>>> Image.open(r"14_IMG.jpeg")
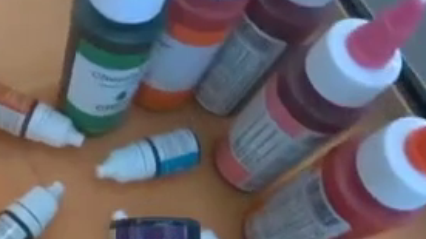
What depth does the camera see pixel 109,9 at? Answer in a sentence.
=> That's 0.168 m.
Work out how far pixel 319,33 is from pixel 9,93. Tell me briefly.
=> Approximately 0.136 m.
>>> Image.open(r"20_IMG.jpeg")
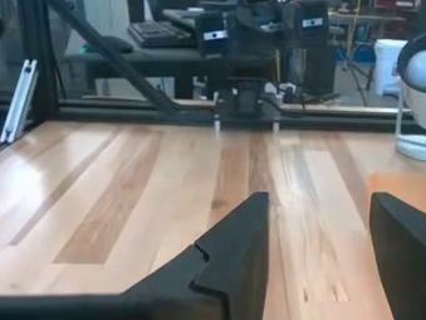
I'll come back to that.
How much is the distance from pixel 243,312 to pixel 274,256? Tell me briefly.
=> About 0.339 m apart.
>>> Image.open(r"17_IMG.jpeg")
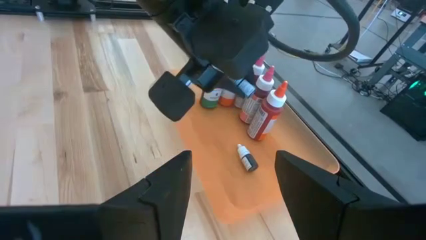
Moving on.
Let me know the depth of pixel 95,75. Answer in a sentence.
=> Pixel 95,75 sits about 0.408 m away.
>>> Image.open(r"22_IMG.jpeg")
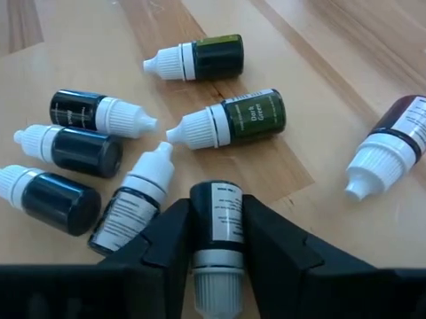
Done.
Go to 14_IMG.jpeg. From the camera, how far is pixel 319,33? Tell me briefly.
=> Looks like 0.235 m.
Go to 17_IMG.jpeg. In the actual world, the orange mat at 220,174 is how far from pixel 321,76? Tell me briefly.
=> Best guess: 2.586 m.
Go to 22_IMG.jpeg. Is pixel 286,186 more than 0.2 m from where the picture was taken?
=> no
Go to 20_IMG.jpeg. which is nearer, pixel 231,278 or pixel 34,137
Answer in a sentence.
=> It's pixel 231,278.
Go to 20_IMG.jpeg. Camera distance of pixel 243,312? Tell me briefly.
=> Estimated at 0.073 m.
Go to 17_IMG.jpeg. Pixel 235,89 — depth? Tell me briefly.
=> Approximately 0.286 m.
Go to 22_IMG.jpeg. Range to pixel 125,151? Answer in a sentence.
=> It's 0.095 m away.
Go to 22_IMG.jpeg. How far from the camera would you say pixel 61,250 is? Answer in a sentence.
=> It's 0.081 m away.
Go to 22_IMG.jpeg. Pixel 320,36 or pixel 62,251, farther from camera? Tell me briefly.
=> Farther: pixel 320,36
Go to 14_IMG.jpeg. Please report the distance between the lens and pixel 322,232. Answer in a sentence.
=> It's 0.194 m away.
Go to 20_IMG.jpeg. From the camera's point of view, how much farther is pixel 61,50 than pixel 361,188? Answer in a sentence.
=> Pixel 61,50 is 0.278 m farther back.
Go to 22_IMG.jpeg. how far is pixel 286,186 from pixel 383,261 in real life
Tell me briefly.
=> About 0.031 m apart.
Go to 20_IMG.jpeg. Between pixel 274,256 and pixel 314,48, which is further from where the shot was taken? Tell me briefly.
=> Looks like pixel 314,48.
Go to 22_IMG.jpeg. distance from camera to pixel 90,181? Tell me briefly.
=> 0.091 m.
